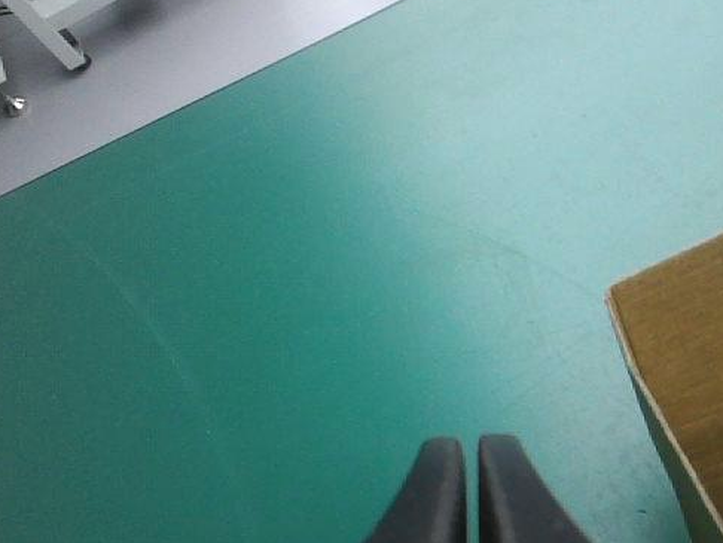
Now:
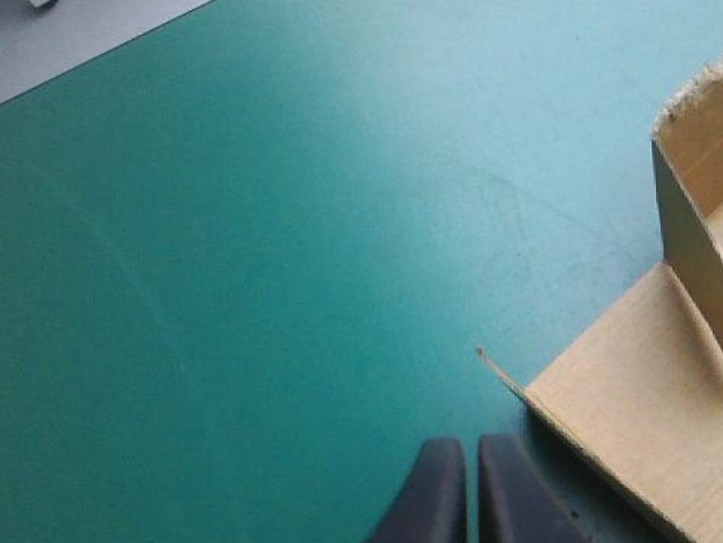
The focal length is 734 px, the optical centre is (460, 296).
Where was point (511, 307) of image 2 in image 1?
[523, 373]
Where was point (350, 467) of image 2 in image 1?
[367, 531]
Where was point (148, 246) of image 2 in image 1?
[177, 312]
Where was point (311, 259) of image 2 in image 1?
[332, 326]
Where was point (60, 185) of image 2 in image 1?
[95, 254]
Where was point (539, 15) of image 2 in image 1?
[549, 94]
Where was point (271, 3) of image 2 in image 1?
[297, 82]
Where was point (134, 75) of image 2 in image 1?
[168, 149]
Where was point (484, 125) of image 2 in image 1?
[497, 198]
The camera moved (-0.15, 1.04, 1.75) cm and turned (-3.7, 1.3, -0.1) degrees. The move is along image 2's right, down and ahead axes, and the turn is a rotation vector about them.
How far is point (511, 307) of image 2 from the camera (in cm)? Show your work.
Match in image 1: (523, 373)
Lens distortion: small
Without the rotation = (523, 373) rotated by (3.7, -1.3, 0.1) degrees = (506, 325)
Disparity in y = 325 - 307 = 18 px
Pixels from centre = 325 - 296 = 29 px
Depth = (focal length · move down - pixels from centre · move ahead) / disparity = (734 · 1.04 - 29 · 1.75) / 18 = (763.36 - 50.75) / 18 = 712.61 / 18 = 39.6 cm
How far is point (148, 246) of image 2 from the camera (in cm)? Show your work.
Match in image 1: (177, 312)
Lens distortion: small
Without the rotation = (177, 312) rotated by (3.7, -1.3, 0.1) degrees = (158, 264)
Disparity in y = 264 - 246 = 18 px
Pixels from centre = 264 - 296 = -32 px
Depth = (focal length · move down - pixels from centre · move ahead) / disparity = (734 · 1.04 - (-32) · 1.75) / 18 = (763.36 - (-56)) / 18 = 819.36 / 18 = 45.5 cm
